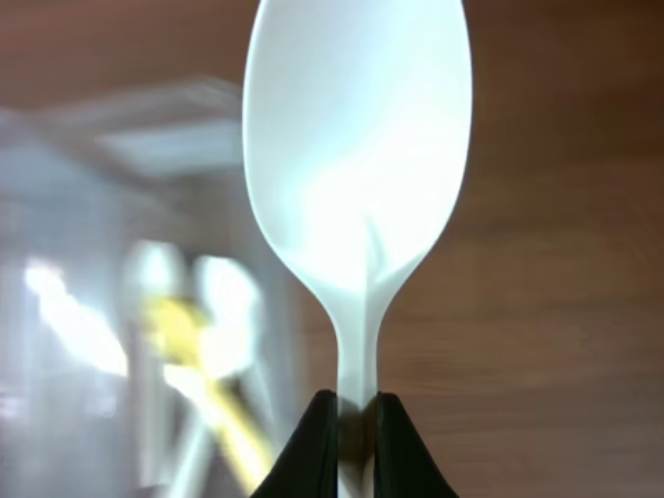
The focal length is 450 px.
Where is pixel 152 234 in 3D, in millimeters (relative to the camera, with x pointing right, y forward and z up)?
(-135, 346, 11)

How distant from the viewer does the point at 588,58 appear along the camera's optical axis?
0.31 meters

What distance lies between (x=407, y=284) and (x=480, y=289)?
4.9cm

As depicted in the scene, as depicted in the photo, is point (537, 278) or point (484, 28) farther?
point (484, 28)

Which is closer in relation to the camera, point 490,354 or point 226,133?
point 490,354

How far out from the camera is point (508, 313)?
0.948 ft

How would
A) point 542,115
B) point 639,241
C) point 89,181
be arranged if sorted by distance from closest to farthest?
point 639,241 → point 542,115 → point 89,181

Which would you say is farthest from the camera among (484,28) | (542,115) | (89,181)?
(89,181)

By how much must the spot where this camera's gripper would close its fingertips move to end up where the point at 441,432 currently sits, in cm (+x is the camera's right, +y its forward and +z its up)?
(6.5, 18.8, -8.2)

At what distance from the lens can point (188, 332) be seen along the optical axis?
31.6 cm

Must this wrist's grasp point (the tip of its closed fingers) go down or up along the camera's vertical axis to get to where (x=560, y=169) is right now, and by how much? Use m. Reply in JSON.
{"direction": "up", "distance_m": 0.090}

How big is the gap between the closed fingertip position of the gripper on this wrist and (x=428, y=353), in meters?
0.21

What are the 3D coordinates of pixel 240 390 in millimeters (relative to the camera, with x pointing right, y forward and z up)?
(-62, 310, -97)

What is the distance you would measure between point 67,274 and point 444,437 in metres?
0.30

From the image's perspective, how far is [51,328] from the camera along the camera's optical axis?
0.35m

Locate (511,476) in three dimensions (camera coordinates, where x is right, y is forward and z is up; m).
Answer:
(0.111, 0.270, -0.141)

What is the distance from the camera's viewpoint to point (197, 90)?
36.6 cm

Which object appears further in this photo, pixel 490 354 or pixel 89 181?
pixel 89 181

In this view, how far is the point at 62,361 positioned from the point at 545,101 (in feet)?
1.31

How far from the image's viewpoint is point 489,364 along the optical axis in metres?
0.28

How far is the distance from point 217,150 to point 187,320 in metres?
0.13

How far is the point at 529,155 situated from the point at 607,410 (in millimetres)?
173

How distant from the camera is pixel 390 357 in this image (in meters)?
0.30

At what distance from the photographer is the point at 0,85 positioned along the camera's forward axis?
0.40 meters

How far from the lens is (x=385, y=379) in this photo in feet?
0.97

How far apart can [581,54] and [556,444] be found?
0.27 m

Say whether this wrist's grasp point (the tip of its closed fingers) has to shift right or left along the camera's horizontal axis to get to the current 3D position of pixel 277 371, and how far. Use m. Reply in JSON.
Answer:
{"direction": "left", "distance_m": 0.042}
